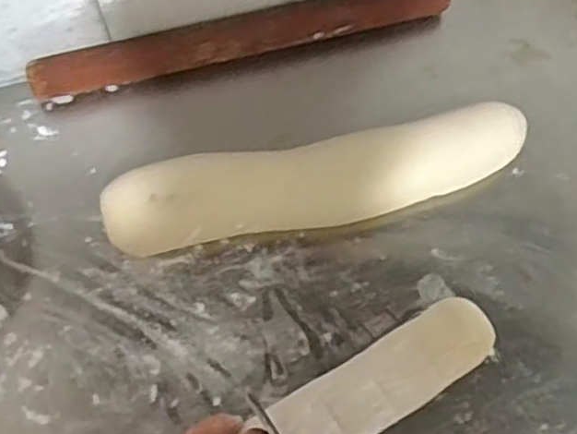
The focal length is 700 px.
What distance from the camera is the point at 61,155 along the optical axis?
1.859ft

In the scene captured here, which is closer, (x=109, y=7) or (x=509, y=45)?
(x=109, y=7)

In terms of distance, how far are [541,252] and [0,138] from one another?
1.477ft

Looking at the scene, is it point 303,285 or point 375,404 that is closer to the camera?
point 375,404

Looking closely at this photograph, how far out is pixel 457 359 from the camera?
1.591 feet

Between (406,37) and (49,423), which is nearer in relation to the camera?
(49,423)

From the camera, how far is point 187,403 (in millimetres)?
520

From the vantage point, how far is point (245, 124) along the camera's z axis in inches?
23.40

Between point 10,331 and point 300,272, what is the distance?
0.23 metres

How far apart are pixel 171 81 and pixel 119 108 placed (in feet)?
0.17

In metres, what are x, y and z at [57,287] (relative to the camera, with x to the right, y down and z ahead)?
(-0.181, 0.055, 0.540)

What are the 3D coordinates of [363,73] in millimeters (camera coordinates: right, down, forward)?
(65, -124, 604)

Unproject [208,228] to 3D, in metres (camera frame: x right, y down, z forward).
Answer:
(-0.060, 0.009, 0.521)

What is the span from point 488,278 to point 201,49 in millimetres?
293

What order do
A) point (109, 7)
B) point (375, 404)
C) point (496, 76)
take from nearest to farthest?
point (375, 404) < point (109, 7) < point (496, 76)

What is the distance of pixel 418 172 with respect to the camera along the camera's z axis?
0.54 metres

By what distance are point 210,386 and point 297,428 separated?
85 millimetres

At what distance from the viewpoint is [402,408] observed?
484 mm

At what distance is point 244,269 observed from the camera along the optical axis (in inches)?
21.56

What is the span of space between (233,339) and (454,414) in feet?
0.56

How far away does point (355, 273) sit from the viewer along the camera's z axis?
54.9cm

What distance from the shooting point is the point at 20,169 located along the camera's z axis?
56.4 centimetres

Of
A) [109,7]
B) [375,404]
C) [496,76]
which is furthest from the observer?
[496,76]
